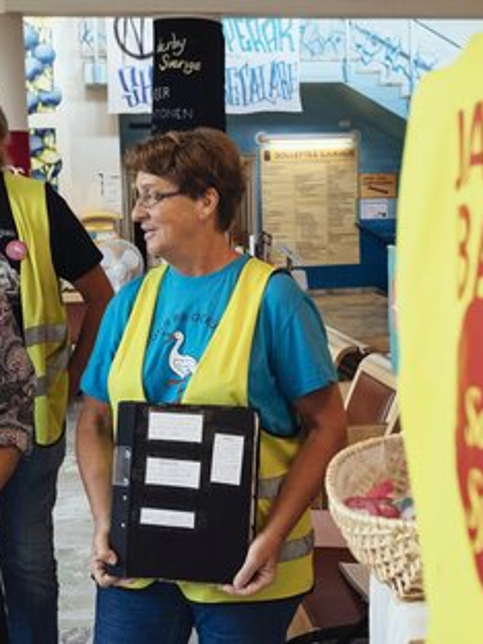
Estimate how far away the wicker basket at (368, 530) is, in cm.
154.4
